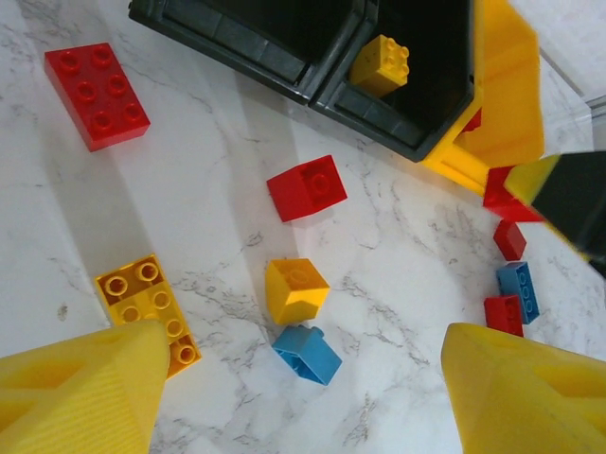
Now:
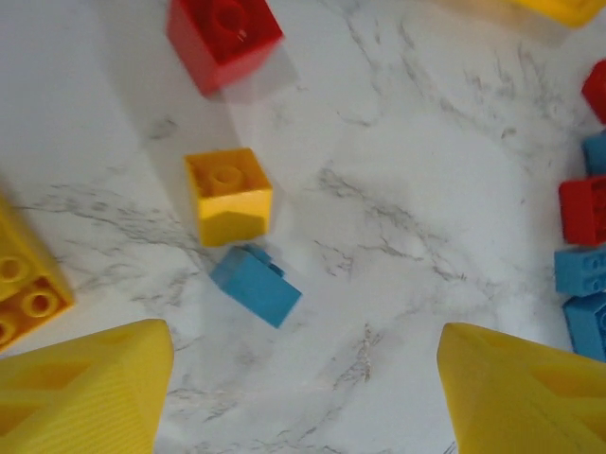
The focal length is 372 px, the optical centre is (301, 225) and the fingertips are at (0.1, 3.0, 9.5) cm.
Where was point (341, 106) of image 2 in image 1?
[357, 235]
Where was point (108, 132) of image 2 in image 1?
[223, 239]
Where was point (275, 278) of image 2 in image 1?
[327, 349]
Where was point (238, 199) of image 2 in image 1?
[309, 292]
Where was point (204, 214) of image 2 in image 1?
[288, 301]
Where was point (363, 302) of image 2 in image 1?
[365, 376]
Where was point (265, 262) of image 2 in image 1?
[321, 337]
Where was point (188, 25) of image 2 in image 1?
[302, 186]
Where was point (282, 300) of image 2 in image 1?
[330, 365]
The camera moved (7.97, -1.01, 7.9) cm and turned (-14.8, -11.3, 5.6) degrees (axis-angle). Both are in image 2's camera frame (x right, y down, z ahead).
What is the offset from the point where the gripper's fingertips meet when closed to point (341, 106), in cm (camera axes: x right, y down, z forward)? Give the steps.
Same point in image 1: (357, 235)
Lens distortion: small
With the camera's turn undone = (357, 235) rotated by (14.8, 11.3, -5.6) degrees = (434, 125)
Shift in x = 434 - 341 = 93 px
Pixels from centre = 434 - 301 = 133 px
Depth = (focal length * move right - pixels from centre * move ahead) / shift = (372 * 7.97 - 133 * 7.9) / 93 = (2964.84 - 1050.7) / 93 = 1914.14 / 93 = 20.6 cm
Right of the camera = (x - centre x) * depth / focal length = (341 - 301) * 20.6 / 372 = 2.2 cm
Down from the camera = (y - centre y) * depth / focal length = (106 - 225) * 20.6 / 372 = -6.6 cm
From the fingertips = (right, down, depth) - fingertips = (2.2, -6.6, 20.6) - (0.1, 3.0, 9.5) = (2.1, -9.6, 11.1) cm
Between the fingers? no
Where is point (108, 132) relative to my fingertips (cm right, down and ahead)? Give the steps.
Same point in image 1: (223, 239)
Lens distortion: small
With the camera's turn undone = (223, 239) rotated by (14.8, 11.3, -5.6) degrees = (294, 146)
Shift in x = 294 - 108 = 186 px
Pixels from centre = 294 - 301 = -7 px
Depth = (focal length * move right - pixels from centre * move ahead) / shift = (372 * 7.97 - (-7) * 7.9) / 186 = (2964.84 - (-55.3)) / 186 = 3020.14 / 186 = 16.2 cm
Right of the camera = (x - centre x) * depth / focal length = (108 - 301) * 16.2 / 372 = -8.4 cm
Down from the camera = (y - centre y) * depth / focal length = (132 - 225) * 16.2 / 372 = -4.0 cm
From the fingertips = (right, down, depth) - fingertips = (-8.4, -4.0, 16.2) - (0.1, 3.0, 9.5) = (-8.5, -7.0, 6.7) cm
Between the fingers? no
